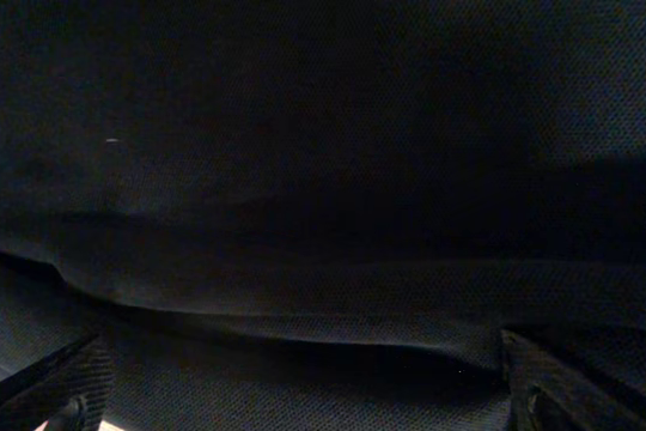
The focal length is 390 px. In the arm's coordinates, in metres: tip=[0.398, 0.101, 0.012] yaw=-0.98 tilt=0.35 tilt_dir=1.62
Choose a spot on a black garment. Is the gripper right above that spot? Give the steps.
Black garment: at (293, 190)
Where the gripper would land: (308, 328)
Offset right in the image ≈ -0.006 m
Offset up in the image ≈ 0.038 m
Image right, in the arm's axes = (cos(yaw), sin(yaw)) = (cos(-0.98), sin(-0.98)) = (0.557, -0.830)
Image up, in the arm's axes = (-sin(yaw), cos(yaw)) = (0.830, 0.557)
Move = offset right · image right + offset up · image up = -0.006 · (0.557, -0.830) + 0.038 · (0.830, 0.557) = (0.028, 0.026) m
Goal = tip + move = (0.398, 0.101) + (0.028, 0.026) = (0.426, 0.127) m
Distance to move = √(0.028² + 0.026²) = 0.038 m
Lined up (within 0.02 m)? 0.038 ≥ 0.02, so no
